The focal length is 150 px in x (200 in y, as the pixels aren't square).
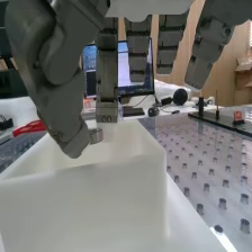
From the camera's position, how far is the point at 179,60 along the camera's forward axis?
2.763 meters

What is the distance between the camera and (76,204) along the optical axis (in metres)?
0.103

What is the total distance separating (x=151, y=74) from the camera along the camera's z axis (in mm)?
1158

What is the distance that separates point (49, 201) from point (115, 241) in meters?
0.051

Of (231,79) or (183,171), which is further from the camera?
(231,79)

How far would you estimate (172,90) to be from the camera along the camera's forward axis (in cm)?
127.7

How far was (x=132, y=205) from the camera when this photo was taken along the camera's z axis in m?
0.109

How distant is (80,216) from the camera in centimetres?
10.4

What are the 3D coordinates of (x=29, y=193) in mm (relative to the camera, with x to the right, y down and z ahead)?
(-62, 32, 96)

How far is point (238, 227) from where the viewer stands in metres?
0.124

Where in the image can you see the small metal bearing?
(97, 135)

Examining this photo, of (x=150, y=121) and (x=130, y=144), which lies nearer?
(x=130, y=144)

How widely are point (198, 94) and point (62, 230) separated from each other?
3.234 m

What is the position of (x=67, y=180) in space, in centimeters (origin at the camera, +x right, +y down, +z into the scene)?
(-3.9, 2.7, 9.9)

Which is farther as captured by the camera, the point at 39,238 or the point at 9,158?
the point at 9,158

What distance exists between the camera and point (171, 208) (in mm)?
145

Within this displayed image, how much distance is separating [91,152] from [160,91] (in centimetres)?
112.9

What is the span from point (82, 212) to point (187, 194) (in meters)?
0.114

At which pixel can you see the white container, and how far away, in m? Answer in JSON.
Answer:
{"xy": [85, 197], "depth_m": 0.103}
